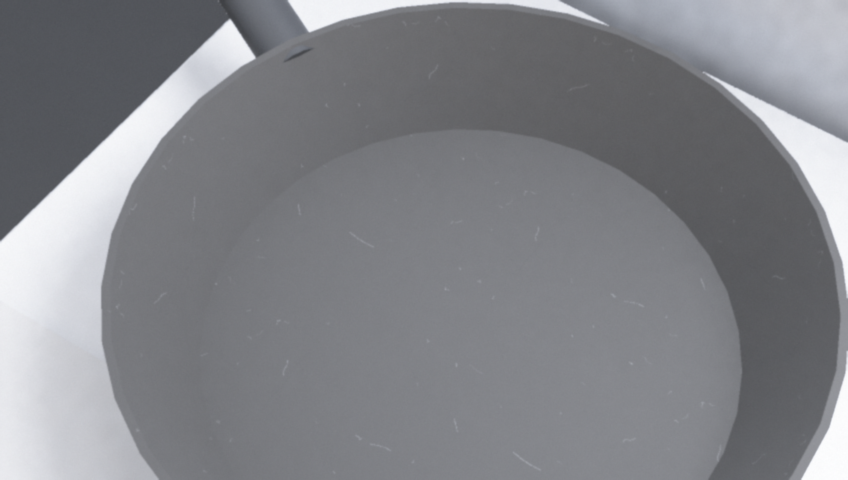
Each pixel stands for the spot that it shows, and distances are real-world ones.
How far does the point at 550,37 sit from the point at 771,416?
0.532 feet

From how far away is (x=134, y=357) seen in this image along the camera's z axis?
1.608 feet

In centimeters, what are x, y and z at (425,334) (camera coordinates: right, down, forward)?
(0.1, 3.3, 53.3)

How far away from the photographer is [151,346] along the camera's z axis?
1.647 ft

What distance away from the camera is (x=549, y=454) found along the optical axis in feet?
1.662

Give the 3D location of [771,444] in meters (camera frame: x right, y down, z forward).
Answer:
(0.109, 0.064, 0.484)

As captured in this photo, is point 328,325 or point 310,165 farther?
point 310,165

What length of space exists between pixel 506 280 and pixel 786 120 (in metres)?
0.135

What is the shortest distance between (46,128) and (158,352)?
1.099 metres

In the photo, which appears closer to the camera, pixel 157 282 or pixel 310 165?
pixel 157 282

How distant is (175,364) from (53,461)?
0.051 metres

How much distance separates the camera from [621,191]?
1.864 ft

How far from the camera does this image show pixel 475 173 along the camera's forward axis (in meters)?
0.572

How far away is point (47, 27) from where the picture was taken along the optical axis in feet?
5.350

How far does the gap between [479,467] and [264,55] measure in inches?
6.53

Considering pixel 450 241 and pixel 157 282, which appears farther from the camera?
pixel 450 241

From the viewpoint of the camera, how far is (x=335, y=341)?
0.531m

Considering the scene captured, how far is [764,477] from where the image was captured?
0.471m

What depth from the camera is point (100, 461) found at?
0.509m

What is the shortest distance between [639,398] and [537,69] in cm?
13.1

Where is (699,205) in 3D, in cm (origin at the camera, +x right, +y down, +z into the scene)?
(9.9, -1.2, 55.5)
